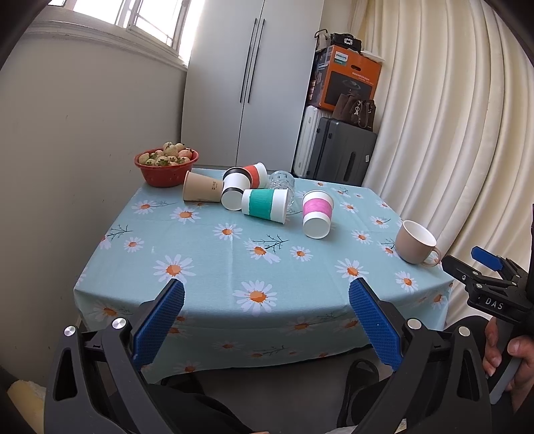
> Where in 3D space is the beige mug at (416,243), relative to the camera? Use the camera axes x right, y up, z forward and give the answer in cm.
(31.8, -4.2, 36.0)
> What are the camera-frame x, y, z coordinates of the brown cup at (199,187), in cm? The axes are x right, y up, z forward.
(-15.2, 8.0, 43.4)
